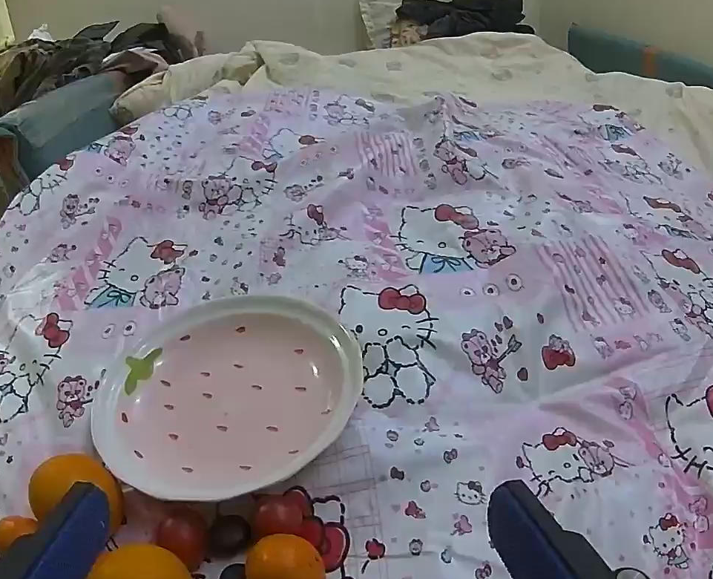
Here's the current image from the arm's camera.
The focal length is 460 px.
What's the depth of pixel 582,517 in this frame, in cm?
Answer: approximately 21.6 centimeters
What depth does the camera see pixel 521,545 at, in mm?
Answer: approximately 84 millimeters
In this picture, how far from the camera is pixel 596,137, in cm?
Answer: approximately 71.2 centimeters
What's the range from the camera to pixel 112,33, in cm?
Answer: approximately 128.1 centimeters
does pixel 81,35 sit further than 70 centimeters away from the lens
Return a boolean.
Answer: true
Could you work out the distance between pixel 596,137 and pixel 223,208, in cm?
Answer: approximately 64.1 centimeters
